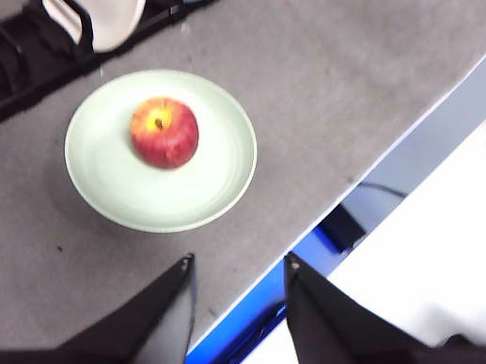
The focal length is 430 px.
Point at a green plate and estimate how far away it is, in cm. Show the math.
Position in the image: (142, 197)
Edge pixels: (65, 151), (256, 151)
Size in pixels = 256 - 65 = 191 px
True size ≈ 19.9 cm
Depth = focal length * true size / size in pixels = 430 * 19.9 / 191 = 44.8 cm
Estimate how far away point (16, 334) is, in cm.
38.0
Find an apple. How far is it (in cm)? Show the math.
Position in the image: (164, 137)
Edge pixels: (164, 97), (164, 167)
Size in pixels = 167 - 97 = 70 px
True size ≈ 7.3 cm
Depth = focal length * true size / size in pixels = 430 * 7.3 / 70 = 44.8 cm
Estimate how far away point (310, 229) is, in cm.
46.1
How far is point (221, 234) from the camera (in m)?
0.45
